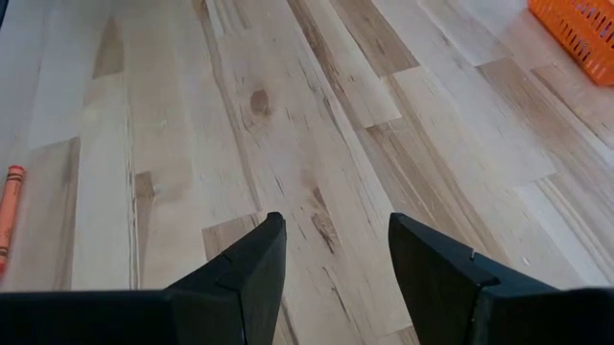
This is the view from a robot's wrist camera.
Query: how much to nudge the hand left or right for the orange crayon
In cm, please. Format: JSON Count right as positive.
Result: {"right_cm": -23.5}
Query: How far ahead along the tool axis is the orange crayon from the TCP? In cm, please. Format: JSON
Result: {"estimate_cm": 10.9}
